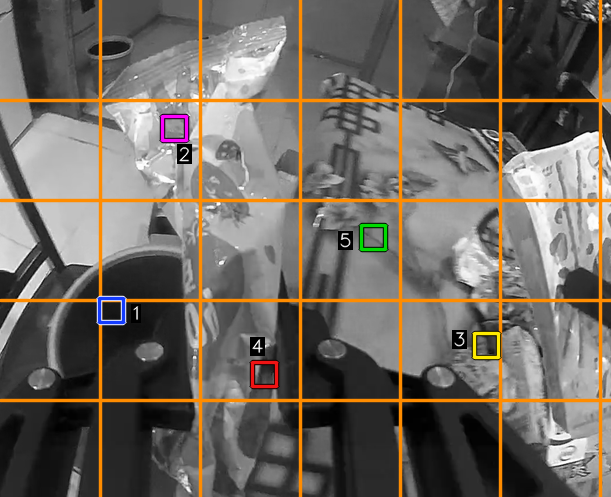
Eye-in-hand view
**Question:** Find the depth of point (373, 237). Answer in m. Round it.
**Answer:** approx. 0.44 m

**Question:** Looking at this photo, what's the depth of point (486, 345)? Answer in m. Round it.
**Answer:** approx. 0.39 m

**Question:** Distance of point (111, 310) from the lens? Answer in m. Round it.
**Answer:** approx. 0.44 m

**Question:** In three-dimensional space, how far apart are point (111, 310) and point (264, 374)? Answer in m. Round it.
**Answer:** approx. 0.43 m

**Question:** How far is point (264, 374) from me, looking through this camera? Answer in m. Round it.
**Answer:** approx. 0.09 m

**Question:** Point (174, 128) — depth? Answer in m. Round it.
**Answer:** approx. 0.10 m

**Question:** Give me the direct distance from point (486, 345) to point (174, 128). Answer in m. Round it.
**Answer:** approx. 0.42 m

